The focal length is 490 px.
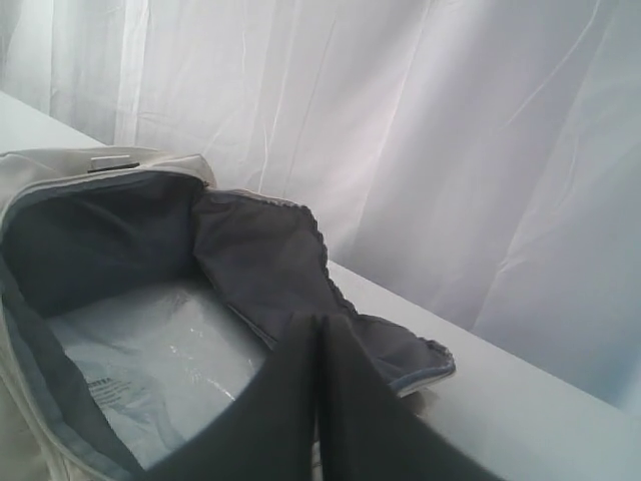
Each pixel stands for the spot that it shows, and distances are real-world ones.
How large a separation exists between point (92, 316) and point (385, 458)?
0.450 metres

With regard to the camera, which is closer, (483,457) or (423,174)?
(483,457)

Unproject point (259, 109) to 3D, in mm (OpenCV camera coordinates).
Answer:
(-109, -199, 899)

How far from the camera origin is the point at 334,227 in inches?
35.41

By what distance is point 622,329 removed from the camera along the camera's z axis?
2.407ft

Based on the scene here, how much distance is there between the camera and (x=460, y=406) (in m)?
0.606

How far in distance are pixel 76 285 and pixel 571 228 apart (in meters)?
0.643

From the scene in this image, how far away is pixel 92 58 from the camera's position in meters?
1.046

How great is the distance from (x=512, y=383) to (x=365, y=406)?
682 millimetres

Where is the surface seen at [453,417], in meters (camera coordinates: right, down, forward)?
(0.156, 0.233, 0.584)

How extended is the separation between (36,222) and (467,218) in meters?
0.597

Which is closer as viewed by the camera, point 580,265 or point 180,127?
point 580,265

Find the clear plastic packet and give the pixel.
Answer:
[150,371]

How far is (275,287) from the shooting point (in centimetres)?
56.5

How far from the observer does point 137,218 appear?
0.480m

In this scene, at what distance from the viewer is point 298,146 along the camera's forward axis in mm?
886

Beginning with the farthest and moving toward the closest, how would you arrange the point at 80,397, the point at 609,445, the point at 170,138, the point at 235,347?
the point at 170,138
the point at 609,445
the point at 235,347
the point at 80,397

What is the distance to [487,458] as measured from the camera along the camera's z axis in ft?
1.772
